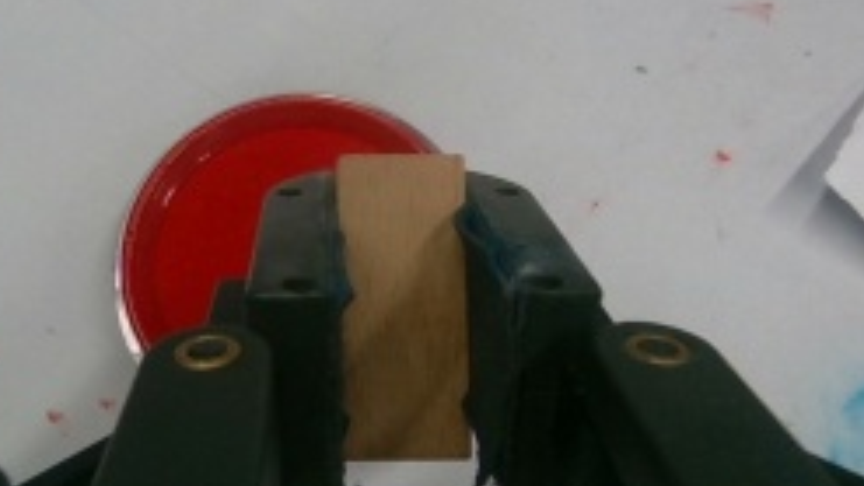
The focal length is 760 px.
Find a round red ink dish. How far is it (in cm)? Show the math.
Pixel: (278, 138)
Opposite edges: (116, 285), (361, 106)
Span in pixels = sqrt((361 - 116)**2 + (285 - 106)**2) = 303 px
True span ~ 6.7 cm
Distance = focal length * true span / span in pixels = 760 * 6.7 / 303 = 16.8 cm
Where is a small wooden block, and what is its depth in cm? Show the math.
Pixel: (400, 190)
Opposite edges: (399, 158), (407, 455)
Span in pixels = sqrt((407 - 399)**2 + (455 - 158)**2) = 297 px
True span ~ 4.0 cm
Distance = focal length * true span / span in pixels = 760 * 4.0 / 297 = 10.2 cm
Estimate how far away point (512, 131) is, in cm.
18.6
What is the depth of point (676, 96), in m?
0.188
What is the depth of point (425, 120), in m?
0.187
